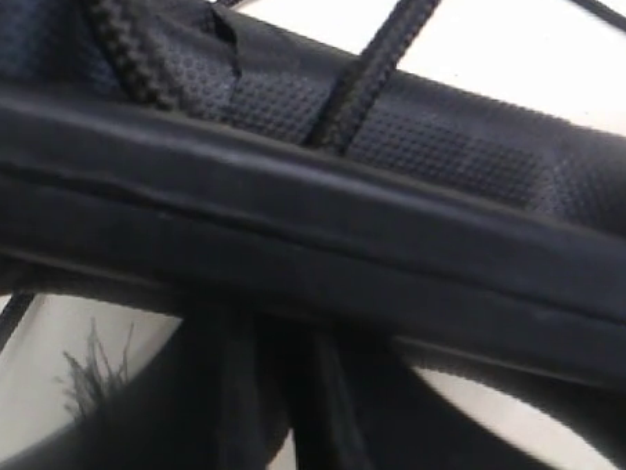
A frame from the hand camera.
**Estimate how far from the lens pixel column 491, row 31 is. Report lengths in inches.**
13.2 inches

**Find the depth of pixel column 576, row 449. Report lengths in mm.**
329 millimetres

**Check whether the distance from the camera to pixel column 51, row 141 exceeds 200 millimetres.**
No

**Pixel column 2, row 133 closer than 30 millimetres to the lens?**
No

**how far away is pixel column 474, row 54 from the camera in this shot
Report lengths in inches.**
13.1 inches

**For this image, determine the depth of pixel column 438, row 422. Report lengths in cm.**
7.3 centimetres

